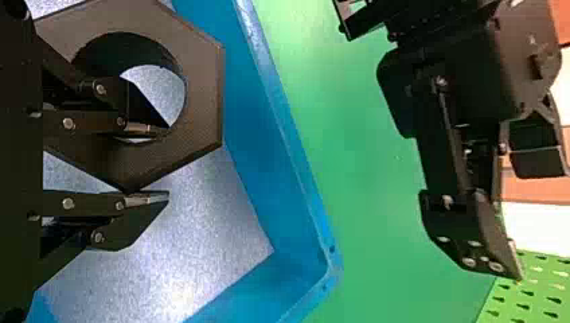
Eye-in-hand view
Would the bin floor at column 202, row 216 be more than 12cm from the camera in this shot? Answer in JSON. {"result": true}
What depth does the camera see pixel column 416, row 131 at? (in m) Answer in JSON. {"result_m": 0.133}
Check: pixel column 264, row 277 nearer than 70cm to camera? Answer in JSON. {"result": true}
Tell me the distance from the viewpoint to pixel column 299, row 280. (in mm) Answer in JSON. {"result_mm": 276}
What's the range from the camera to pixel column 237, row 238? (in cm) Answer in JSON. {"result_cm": 30.8}
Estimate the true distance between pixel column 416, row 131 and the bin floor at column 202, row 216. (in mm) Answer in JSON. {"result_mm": 220}
